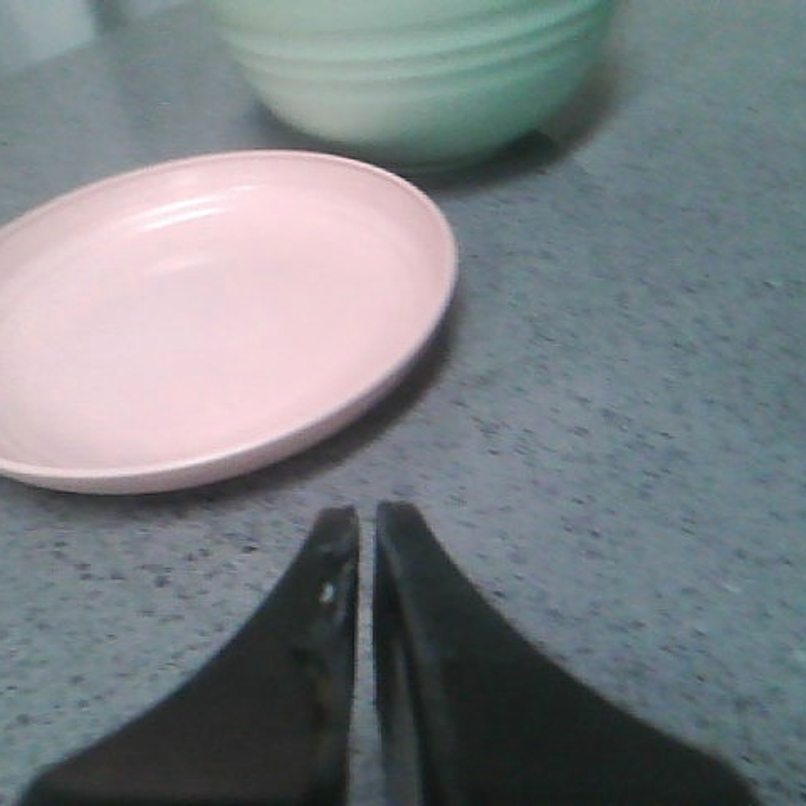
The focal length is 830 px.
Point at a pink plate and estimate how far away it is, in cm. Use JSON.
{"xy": [185, 319], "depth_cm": 32.4}
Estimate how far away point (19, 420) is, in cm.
28.0
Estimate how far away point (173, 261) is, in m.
0.357
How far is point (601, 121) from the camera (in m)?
0.422
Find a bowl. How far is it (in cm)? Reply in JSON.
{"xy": [413, 84], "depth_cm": 31.8}
